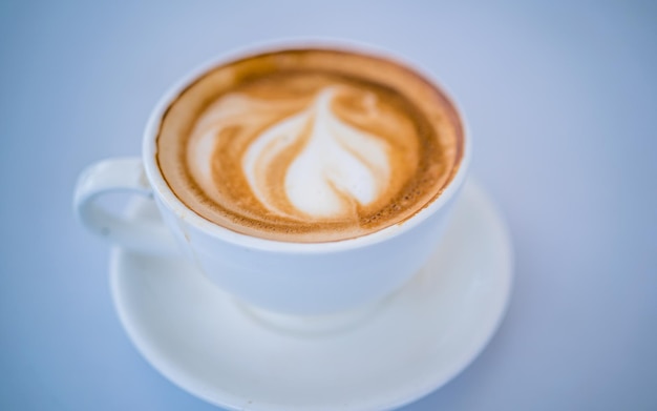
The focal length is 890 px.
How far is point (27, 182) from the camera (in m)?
0.352
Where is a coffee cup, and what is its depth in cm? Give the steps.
Position in the image: (294, 177)
Endpoints: (77, 196), (467, 158)
Size in pixels = √((467 − 77)² + (196 − 158)²) = 392 px
Actual size ≈ 12.3 cm
Depth = focal length × actual size ÷ size in pixels = 890 × 12.3 ÷ 392 = 27.9 cm
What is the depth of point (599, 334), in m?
0.294
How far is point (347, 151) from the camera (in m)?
0.291
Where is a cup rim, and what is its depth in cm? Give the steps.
Position in the image: (296, 246)
Endpoints: (142, 148), (469, 151)
Size in pixels = √((469 − 142)² + (151 − 148)²) = 327 px
Actual size ≈ 9.5 cm
Depth = focal length × actual size ÷ size in pixels = 890 × 9.5 ÷ 327 = 25.9 cm
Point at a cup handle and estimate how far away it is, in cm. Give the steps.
Position in the image: (114, 223)
Endpoints: (88, 167), (160, 253)
Size in pixels = √((160 − 88)² + (253 − 167)²) = 112 px
Actual size ≈ 3.5 cm
Depth = focal length × actual size ÷ size in pixels = 890 × 3.5 ÷ 112 = 27.8 cm
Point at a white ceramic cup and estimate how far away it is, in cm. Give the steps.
Position in the image: (260, 257)
Endpoints: (75, 193), (424, 260)
Size in pixels = √((424 − 75)² + (260 − 193)²) = 355 px
Actual size ≈ 10.2 cm
Depth = focal length × actual size ÷ size in pixels = 890 × 10.2 ÷ 355 = 25.6 cm
